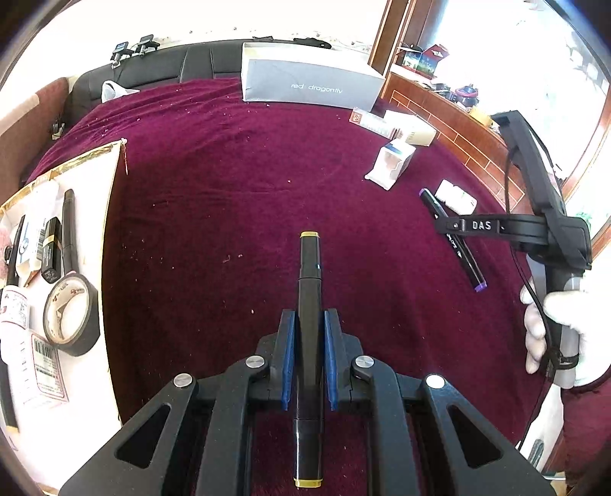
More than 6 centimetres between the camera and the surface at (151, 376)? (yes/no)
Yes
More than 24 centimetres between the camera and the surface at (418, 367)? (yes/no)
No
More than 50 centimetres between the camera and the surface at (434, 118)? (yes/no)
Yes
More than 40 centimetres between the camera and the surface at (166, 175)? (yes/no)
No
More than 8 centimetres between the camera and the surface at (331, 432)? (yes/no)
Yes
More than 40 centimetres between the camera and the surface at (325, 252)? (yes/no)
No
